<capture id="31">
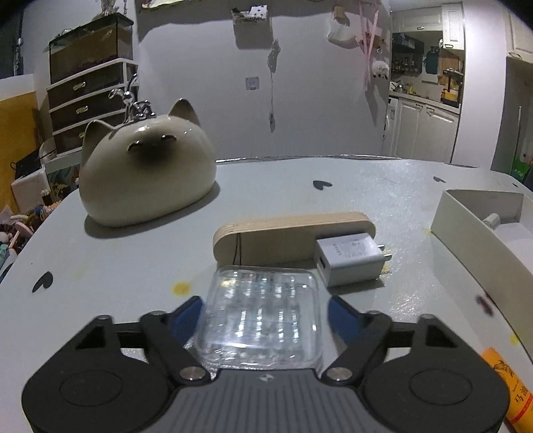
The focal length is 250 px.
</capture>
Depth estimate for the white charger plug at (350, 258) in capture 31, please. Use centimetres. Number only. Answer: 17
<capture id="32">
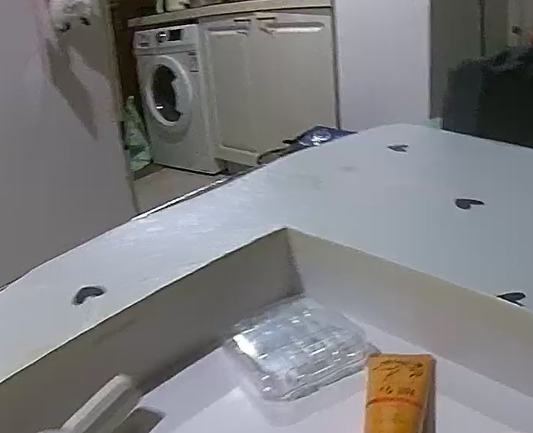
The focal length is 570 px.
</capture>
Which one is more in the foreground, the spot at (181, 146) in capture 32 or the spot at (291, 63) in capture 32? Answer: spot at (291, 63) in capture 32
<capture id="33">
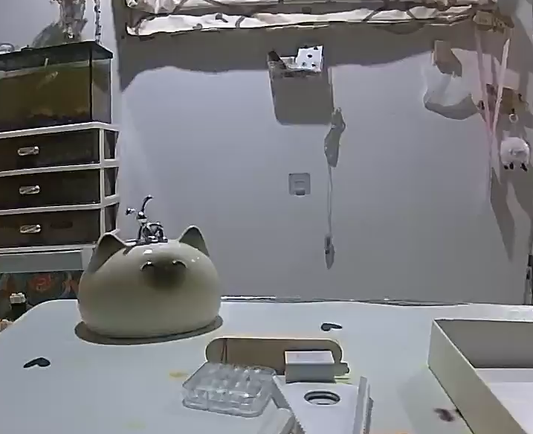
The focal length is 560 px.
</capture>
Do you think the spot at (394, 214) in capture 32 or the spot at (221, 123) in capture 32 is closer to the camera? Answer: spot at (394, 214) in capture 32
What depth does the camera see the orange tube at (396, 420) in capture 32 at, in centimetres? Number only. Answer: 25
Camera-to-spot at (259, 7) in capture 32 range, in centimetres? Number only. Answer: 238
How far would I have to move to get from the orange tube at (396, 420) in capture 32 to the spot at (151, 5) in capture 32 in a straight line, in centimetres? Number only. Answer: 324
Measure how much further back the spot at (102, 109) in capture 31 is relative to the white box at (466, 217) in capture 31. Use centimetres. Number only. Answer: 43
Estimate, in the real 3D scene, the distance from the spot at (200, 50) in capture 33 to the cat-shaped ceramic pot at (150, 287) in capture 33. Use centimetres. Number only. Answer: 94
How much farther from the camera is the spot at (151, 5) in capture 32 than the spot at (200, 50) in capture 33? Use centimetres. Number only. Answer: 170
